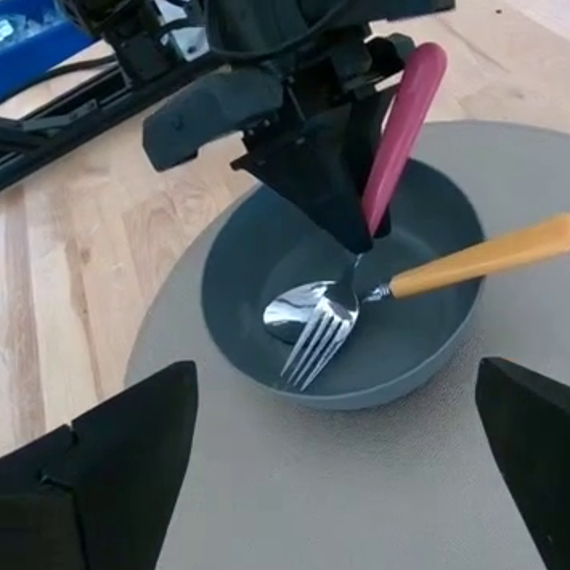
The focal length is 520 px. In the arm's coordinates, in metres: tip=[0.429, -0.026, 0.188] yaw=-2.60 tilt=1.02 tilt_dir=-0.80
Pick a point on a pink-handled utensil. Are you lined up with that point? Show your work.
Pink-handled utensil: at (399, 134)
Spot straight below the gripper: (444, 536)
Offset right in the picture ≈ 0.019 m (measured parallel to the ground, though from here the point appears left of the landing spot)
Offset up in the picture ≈ 0.156 m
Picture right, in the arm's axes = (cos(yaw), sin(yaw)) = (cos(-2.60), sin(-2.60)) = (-0.857, -0.516)
Picture up, in the arm's axes = (-sin(yaw), cos(yaw)) = (0.516, -0.857)
Move = offset right × picture right + offset up × picture up = 0.019 × (-0.857, -0.516) + 0.156 × (0.516, -0.857) = (0.064, -0.143) m
Goal = tip + move = (0.429, -0.026) + (0.064, -0.143) = (0.493, -0.169) m
Length of the move = √(0.064² + (-0.143)²) = 0.157 m
Lined up (within 0.02 m)? 0.157 ≥ 0.02, so no
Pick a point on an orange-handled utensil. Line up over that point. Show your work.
Orange-handled utensil: at (492, 257)
Spot straight below the gripper: (444, 536)
Offset right in the picture ≈ 0.048 m
Offset up in the picture ≈ 0.099 m
Picture right, in the arm's axes = (cos(yaw), sin(yaw)) = (cos(-2.60), sin(-2.60)) = (-0.857, -0.516)
Picture up, in the arm's axes = (-sin(yaw), cos(yaw)) = (0.516, -0.857)
Move = offset right × picture right + offset up × picture up = 0.048 × (-0.857, -0.516) + 0.099 × (0.516, -0.857) = (0.010, -0.110) m
Goal = tip + move = (0.429, -0.026) + (0.010, -0.110) = (0.439, -0.136) m
Length of the move = √(0.010² + (-0.110)²) = 0.110 m
Already lined up (within 0.02 m)? 0.110 ≥ 0.02, so no
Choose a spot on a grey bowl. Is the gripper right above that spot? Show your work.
Grey bowl: at (252, 272)
Spot straight below the gripper: (444, 536)
Offset right in the picture ≈ -0.091 m
Offset up in the picture ≈ 0.159 m
Picture right, in the arm's axes = (cos(yaw), sin(yaw)) = (cos(-2.60), sin(-2.60)) = (-0.857, -0.516)
Picture up, in the arm's axes = (-sin(yaw), cos(yaw)) = (0.516, -0.857)
Move = offset right × picture right + offset up × picture up = -0.091 × (-0.857, -0.516) + 0.159 × (0.516, -0.857) = (0.160, -0.089) m
Goal = tip + move = (0.429, -0.026) + (0.160, -0.089) = (0.589, -0.115) m
Length of the move = √(0.160² + (-0.089)²) = 0.183 m
Lined up (within 0.02 m)? 0.183 ≥ 0.02, so no
